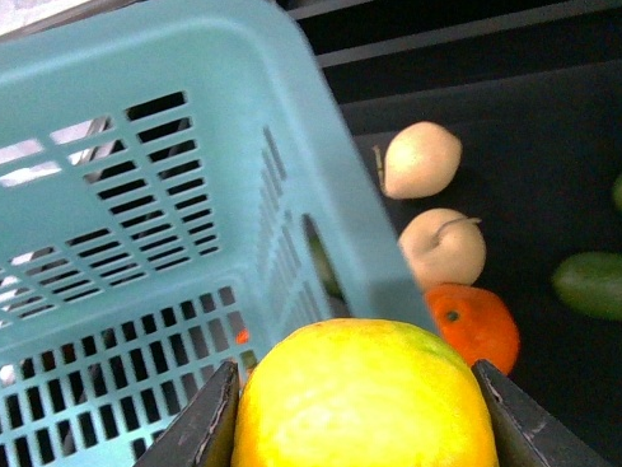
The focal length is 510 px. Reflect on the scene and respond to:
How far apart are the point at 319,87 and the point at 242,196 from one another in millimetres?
116

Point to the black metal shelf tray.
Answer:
[615, 110]

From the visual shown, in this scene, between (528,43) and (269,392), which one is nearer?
(269,392)

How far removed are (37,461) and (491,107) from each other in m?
0.576

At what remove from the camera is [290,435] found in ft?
0.245

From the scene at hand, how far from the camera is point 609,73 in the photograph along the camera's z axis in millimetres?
569

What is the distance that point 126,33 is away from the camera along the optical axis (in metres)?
0.184

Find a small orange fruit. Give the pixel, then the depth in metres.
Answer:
(472, 326), 0.401 metres

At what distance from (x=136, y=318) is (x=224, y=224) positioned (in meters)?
0.095

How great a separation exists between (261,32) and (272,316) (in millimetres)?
185

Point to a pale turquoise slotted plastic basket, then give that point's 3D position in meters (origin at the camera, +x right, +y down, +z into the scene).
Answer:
[93, 211], at (-0.107, -0.010, 0.250)

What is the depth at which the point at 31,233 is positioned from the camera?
245 millimetres

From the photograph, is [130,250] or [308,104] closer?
[308,104]

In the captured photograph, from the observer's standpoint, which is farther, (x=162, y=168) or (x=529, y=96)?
(x=529, y=96)

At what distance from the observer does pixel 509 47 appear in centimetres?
59.8

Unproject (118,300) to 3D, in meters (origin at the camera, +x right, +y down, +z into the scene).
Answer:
(-0.128, 0.045, 0.333)

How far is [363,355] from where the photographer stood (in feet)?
0.267

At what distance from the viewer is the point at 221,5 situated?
0.189 meters

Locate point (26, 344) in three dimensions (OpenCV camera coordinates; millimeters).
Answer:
(-186, 72, 324)

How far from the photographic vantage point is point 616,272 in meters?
0.413
